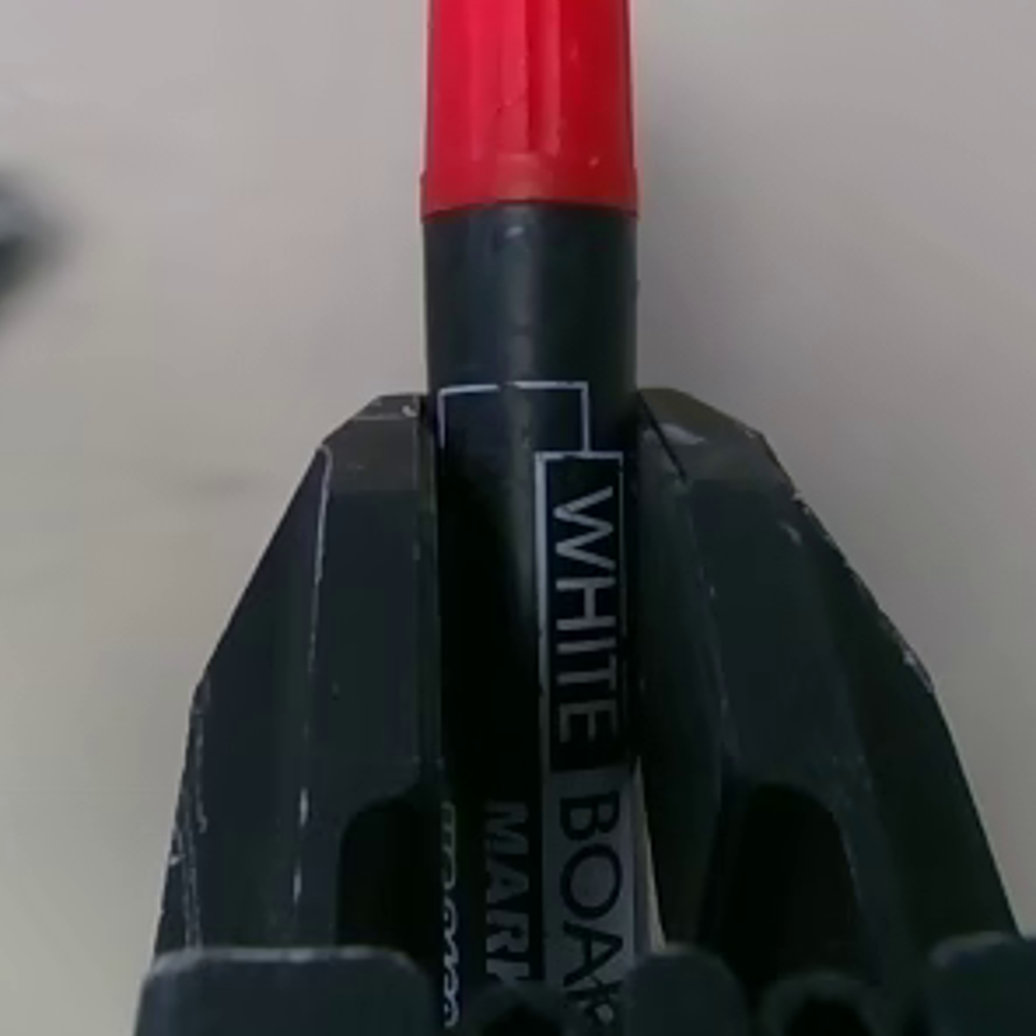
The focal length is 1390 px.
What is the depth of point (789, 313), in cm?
19.2
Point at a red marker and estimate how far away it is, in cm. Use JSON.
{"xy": [530, 19], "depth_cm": 11.5}
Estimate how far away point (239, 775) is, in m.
0.082
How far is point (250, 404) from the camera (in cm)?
18.3
